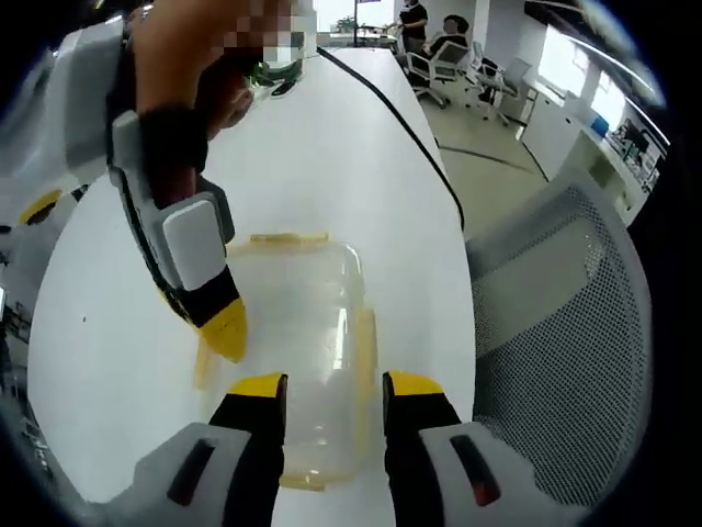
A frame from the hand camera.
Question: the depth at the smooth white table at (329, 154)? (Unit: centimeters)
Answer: 34.0

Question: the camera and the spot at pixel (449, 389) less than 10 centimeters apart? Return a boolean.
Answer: false

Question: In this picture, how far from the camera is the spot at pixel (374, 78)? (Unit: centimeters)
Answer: 56.3

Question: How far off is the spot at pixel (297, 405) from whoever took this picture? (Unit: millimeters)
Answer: 178

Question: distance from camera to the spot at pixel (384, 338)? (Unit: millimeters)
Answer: 207

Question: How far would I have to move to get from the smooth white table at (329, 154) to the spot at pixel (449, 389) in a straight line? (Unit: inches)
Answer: 14.0

